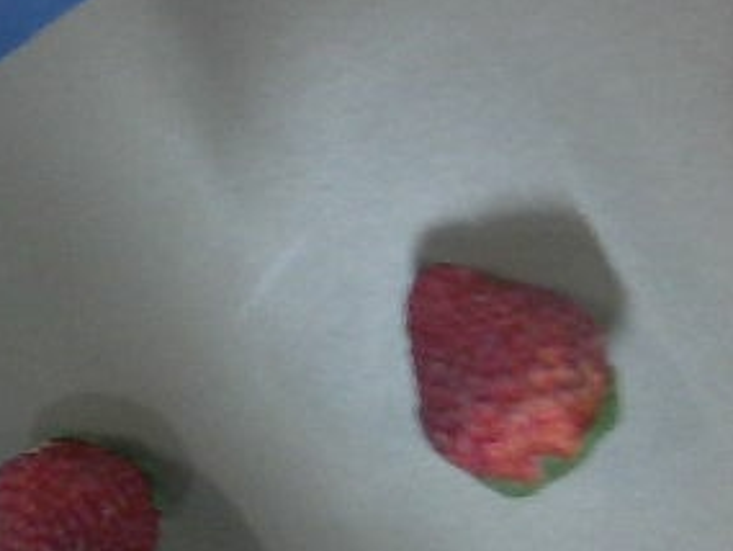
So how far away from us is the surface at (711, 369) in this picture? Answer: approx. 8.1 inches
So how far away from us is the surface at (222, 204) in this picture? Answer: approx. 7.9 inches
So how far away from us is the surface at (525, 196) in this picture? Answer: approx. 7.7 inches
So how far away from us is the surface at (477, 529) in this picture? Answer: approx. 8.9 inches
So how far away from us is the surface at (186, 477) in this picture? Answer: approx. 8.9 inches
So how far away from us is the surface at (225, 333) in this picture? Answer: approx. 8.3 inches
